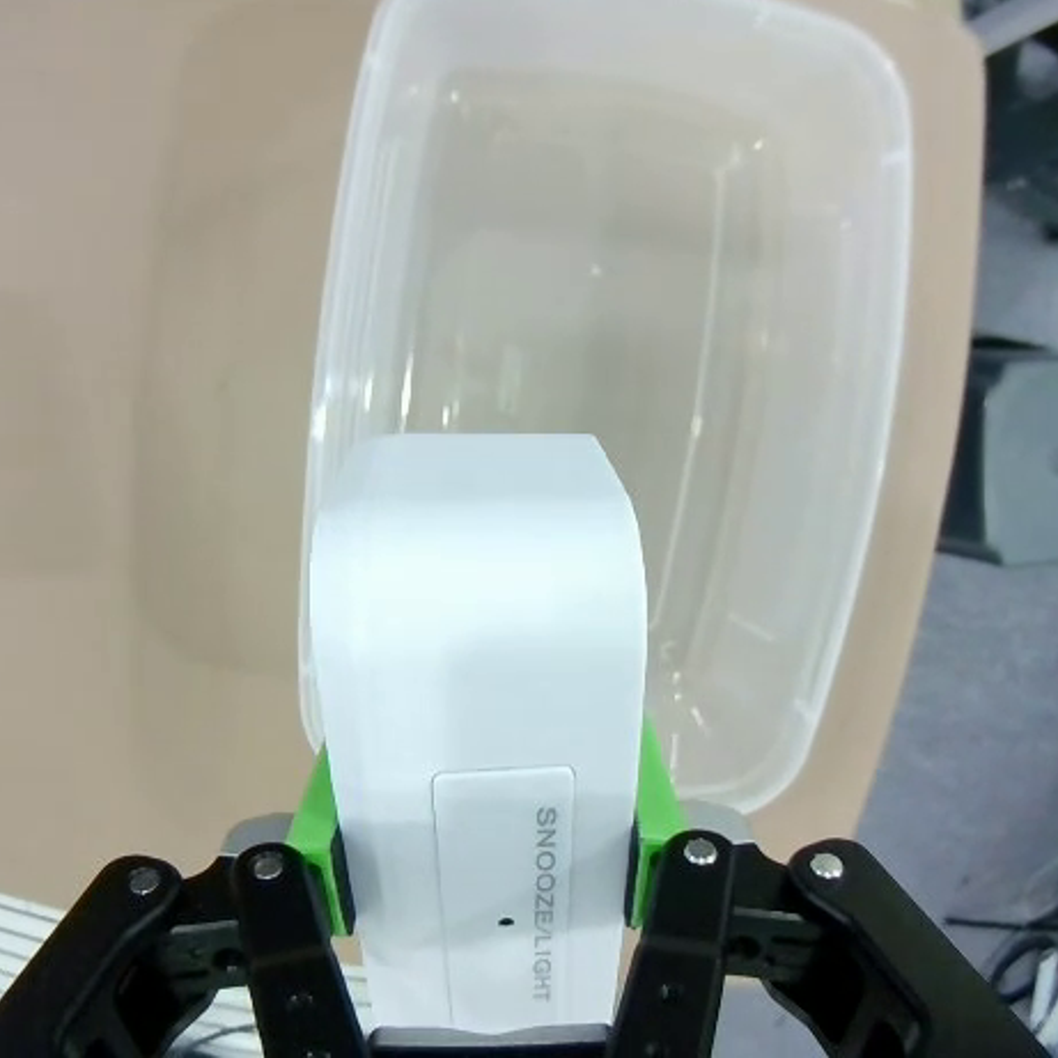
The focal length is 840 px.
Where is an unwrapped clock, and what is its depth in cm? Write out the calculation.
Location: (473, 691)
Endpoints: (320, 733), (639, 733)
Span in pixels = 639 − 320 = 319 px
True span ≈ 4.3 cm
Depth = focal length × true span ÷ span in pixels = 840 × 4.3 ÷ 319 = 11.3 cm
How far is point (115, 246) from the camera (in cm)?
37.2
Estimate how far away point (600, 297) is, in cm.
38.1
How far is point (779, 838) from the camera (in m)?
0.446
